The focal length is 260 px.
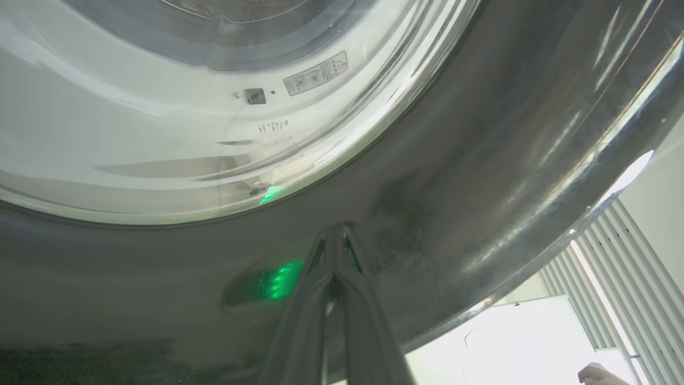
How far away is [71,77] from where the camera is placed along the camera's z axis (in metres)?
0.242

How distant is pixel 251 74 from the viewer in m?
0.272

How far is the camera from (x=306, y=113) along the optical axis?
313 millimetres

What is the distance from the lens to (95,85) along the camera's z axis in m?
0.247

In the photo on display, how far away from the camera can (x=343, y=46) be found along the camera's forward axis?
262 millimetres

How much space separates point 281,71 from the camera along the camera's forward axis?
275 millimetres
